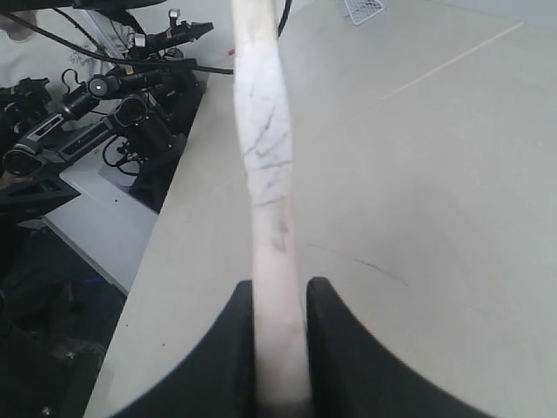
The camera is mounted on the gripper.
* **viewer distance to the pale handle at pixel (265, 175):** 4in
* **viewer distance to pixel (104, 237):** 54in
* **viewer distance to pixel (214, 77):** 66in
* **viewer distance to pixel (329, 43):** 46in
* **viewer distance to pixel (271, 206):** 4in
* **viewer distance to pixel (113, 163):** 50in
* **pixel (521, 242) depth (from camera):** 14in
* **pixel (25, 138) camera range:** 41in
